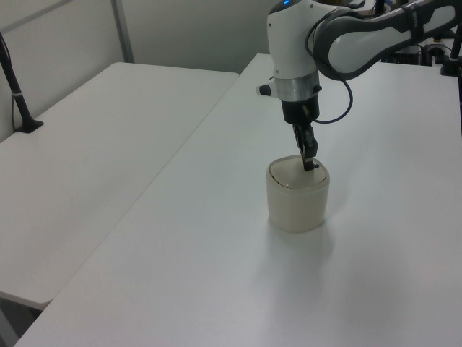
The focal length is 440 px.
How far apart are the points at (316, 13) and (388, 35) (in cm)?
14.6
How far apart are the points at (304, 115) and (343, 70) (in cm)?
16.1
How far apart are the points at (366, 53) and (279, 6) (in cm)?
18.6
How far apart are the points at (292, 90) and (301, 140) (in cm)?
12.6
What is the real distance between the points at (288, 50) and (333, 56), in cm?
11.2
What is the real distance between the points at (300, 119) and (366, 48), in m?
0.210
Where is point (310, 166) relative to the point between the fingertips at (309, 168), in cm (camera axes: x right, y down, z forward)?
-0.1, -0.5, -1.6
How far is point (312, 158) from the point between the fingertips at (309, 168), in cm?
3.0
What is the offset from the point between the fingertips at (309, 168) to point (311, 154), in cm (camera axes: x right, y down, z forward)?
-0.5, -3.0, -5.2
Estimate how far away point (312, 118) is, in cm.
88.7
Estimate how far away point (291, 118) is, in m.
0.891
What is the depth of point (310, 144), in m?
0.890
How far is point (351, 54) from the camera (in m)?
0.715
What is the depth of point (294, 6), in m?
0.775
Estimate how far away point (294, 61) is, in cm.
82.0
